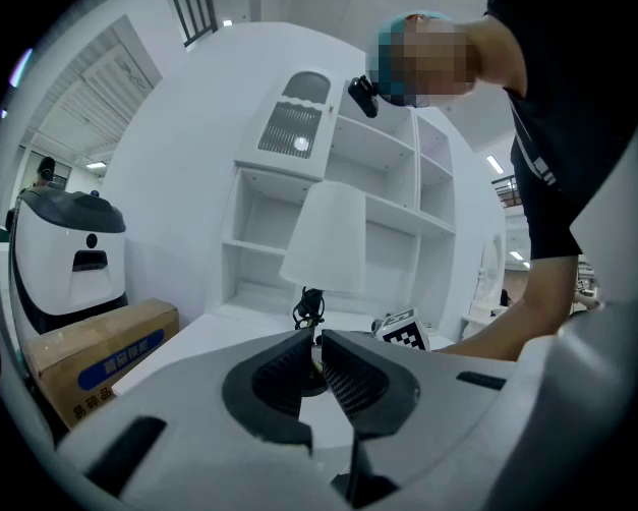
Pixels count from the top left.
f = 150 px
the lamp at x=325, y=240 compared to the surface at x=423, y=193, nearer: The lamp at x=325, y=240.
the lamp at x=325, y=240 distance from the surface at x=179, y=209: 0.829m.
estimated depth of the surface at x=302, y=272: 0.216m.
